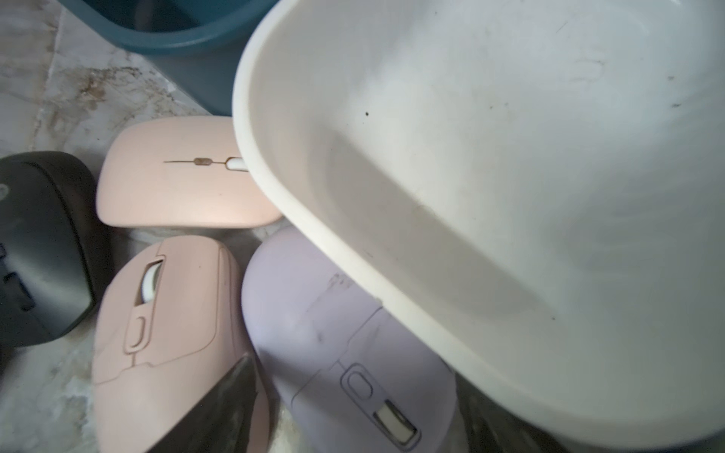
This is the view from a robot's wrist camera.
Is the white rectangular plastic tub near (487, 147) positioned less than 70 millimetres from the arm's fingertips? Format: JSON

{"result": false}

